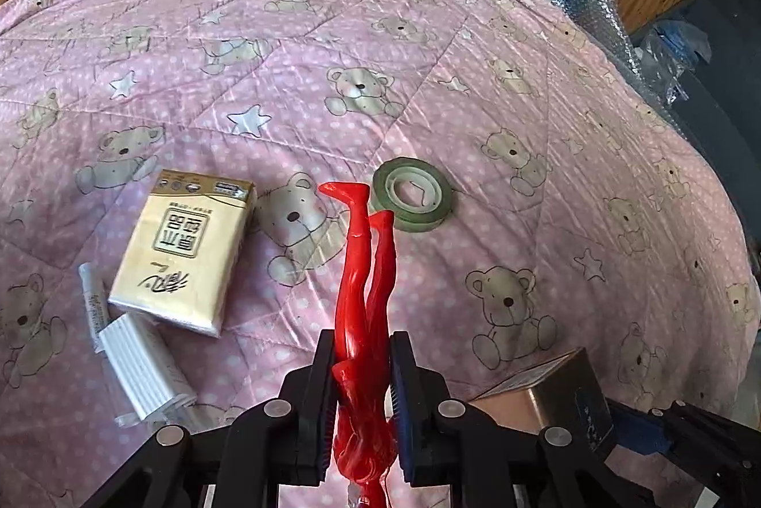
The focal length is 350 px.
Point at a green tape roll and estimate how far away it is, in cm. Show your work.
Pixel: (412, 219)
Edges: (380, 166), (442, 221)
Apparent size = sqrt((442 - 380)^2 + (221 - 166)^2) = 83 px
Physical size ≈ 4.9 cm
Depth = focal length * physical size / apparent size = 350 * 4.9 / 83 = 20.7 cm
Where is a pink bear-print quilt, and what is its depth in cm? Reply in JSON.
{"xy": [284, 61], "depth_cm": 25.1}
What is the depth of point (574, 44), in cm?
41.3
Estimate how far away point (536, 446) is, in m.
0.067
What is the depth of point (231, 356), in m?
0.149
